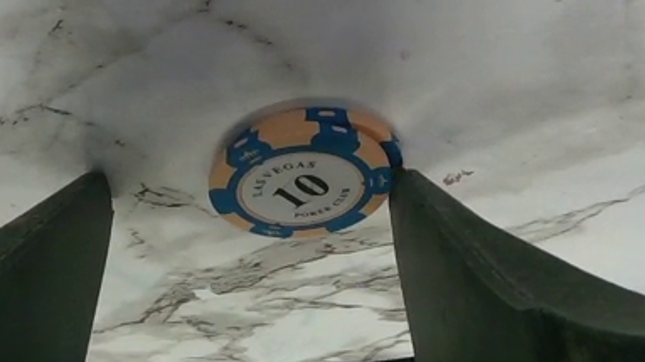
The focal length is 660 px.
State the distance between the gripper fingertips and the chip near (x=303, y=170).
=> Roughly 1.6 cm.
